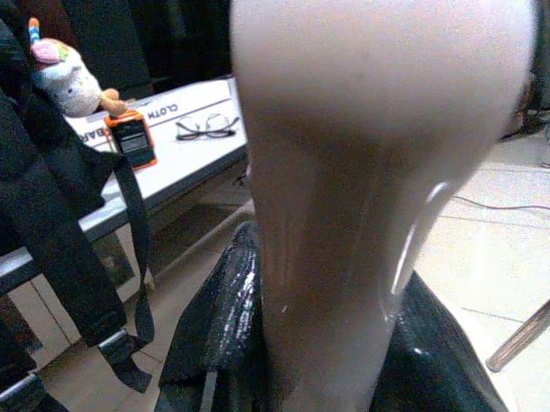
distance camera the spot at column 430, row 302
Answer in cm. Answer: Its depth is about 6.1 centimeters.
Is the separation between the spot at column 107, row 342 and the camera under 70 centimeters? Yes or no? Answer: Yes.
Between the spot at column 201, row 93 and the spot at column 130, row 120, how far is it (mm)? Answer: Roughly 430 millimeters.
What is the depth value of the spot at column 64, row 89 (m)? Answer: Roughly 0.430 meters.
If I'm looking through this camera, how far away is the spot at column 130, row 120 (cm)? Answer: Maybe 57.5 centimeters.
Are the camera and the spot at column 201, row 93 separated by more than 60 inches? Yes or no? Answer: No.
